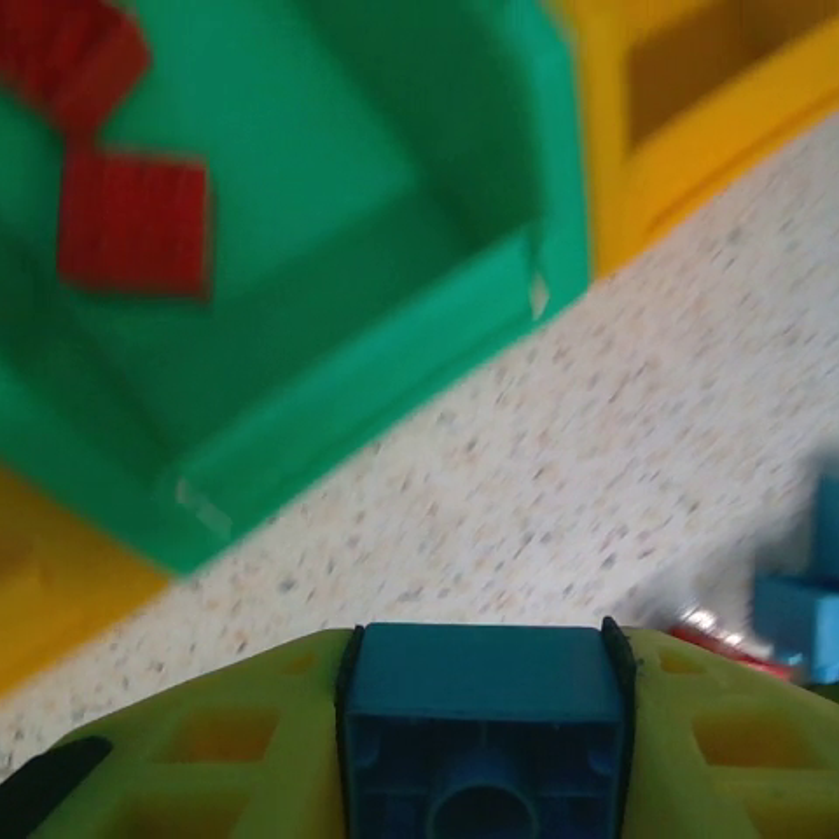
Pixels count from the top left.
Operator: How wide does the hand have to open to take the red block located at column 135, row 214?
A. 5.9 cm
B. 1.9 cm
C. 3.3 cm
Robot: C.
